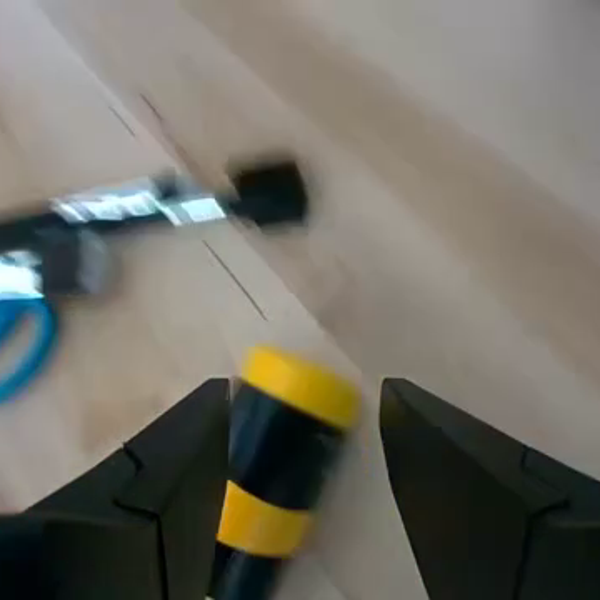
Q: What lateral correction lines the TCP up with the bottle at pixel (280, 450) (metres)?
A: That's 0.005 m to the left.
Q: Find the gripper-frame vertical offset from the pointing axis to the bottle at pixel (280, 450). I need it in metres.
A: Move 0.024 m down.
